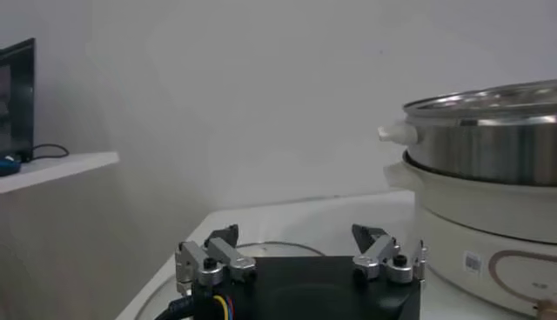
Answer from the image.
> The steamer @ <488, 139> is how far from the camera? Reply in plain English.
Its depth is about 10.2 in.
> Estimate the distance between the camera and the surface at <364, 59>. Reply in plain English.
It's 24.5 in away.
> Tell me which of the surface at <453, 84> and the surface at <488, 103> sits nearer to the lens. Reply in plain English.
Closer: the surface at <488, 103>
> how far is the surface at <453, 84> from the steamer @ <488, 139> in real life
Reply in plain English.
About 16.6 in apart.
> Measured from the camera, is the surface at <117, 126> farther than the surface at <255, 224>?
yes
